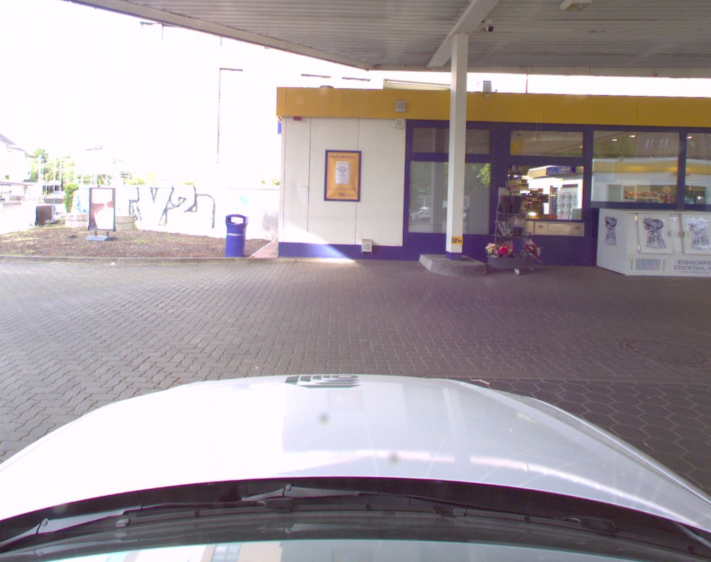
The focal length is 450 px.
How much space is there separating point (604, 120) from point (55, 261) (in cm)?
1202

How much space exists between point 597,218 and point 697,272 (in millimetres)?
1841

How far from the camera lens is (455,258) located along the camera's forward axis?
864 cm

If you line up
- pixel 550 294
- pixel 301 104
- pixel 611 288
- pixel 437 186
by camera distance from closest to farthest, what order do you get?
pixel 550 294, pixel 611 288, pixel 301 104, pixel 437 186

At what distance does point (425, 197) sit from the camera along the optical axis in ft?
30.8

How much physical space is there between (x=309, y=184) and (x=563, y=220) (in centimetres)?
532

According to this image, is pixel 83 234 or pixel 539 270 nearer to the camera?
pixel 539 270

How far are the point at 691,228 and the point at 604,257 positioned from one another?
1489 millimetres

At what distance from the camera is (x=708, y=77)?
1073cm

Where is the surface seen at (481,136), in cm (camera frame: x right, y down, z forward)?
(261, -298, 923)

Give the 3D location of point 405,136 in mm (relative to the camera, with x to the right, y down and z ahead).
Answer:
(1019, -2972, 9105)

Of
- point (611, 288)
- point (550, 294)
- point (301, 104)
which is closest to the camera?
point (550, 294)

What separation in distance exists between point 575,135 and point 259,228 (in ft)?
29.8

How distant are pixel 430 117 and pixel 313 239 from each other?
11.4 ft

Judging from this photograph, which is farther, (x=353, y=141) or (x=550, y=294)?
(x=353, y=141)

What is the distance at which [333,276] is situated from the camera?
25.8 feet

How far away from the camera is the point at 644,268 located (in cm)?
884

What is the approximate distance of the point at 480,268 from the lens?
8206 mm

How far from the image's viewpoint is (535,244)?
9654 mm

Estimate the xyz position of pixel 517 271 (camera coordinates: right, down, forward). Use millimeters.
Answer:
(2877, -217, 8444)

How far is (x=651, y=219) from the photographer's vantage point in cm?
872

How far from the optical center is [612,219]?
29.6 ft
